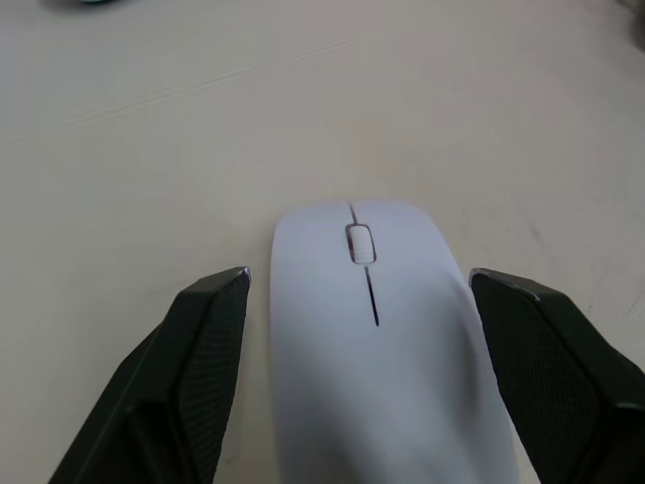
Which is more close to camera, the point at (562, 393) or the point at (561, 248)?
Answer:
I'd say the point at (562, 393).
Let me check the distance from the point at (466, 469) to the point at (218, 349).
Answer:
About 2.2 inches.
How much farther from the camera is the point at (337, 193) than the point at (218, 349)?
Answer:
Just about 2.7 inches.
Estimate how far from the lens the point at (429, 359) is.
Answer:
The depth is 3.7 inches.
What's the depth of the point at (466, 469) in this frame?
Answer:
Maybe 3.2 inches.
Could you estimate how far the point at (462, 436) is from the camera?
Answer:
The camera is 3.3 inches from the point at (462, 436).
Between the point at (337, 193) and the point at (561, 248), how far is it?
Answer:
I'd say 3.1 inches.
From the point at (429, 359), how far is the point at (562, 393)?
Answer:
They're about 1.3 inches apart.
